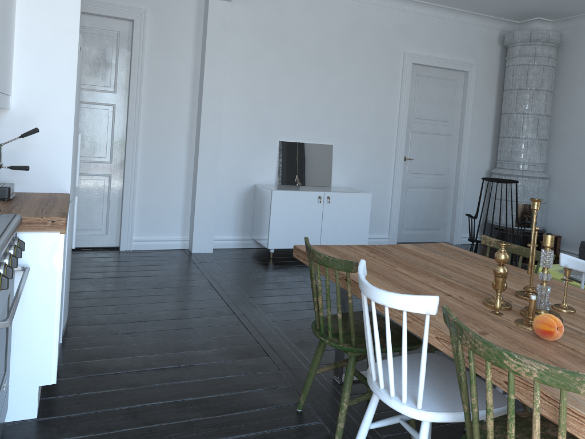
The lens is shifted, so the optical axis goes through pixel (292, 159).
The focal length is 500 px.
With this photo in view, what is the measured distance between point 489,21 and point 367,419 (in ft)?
20.2

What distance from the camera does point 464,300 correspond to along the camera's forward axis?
6.42 ft

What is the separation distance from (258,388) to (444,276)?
111cm

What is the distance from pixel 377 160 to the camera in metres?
6.32

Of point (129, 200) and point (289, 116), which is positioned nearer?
point (129, 200)

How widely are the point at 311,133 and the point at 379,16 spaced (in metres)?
1.69

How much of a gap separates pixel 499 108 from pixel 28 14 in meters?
6.09

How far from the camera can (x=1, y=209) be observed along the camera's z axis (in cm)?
224

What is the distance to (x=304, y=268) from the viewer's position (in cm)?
500

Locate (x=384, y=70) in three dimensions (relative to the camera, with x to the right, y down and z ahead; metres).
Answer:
(1.15, -1.11, 6.27)

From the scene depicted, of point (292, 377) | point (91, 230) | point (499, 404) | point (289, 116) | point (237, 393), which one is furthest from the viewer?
point (289, 116)

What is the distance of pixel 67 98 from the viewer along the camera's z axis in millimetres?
2849

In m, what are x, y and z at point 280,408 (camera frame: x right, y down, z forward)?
(-0.06, 1.19, 2.40)

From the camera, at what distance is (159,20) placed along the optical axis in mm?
5183

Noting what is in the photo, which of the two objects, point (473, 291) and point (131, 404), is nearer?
point (473, 291)

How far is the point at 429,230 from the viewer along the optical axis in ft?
22.3

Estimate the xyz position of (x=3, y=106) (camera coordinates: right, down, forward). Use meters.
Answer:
(-1.44, -0.27, 2.50)

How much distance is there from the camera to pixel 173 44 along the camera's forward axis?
525cm

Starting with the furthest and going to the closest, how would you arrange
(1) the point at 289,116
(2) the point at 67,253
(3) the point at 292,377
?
(1) the point at 289,116 > (2) the point at 67,253 > (3) the point at 292,377

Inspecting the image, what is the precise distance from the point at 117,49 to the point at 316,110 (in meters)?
2.28

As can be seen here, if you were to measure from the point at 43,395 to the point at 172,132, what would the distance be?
326 cm

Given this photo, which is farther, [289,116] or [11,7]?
[289,116]

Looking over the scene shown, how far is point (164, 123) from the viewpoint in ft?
17.3
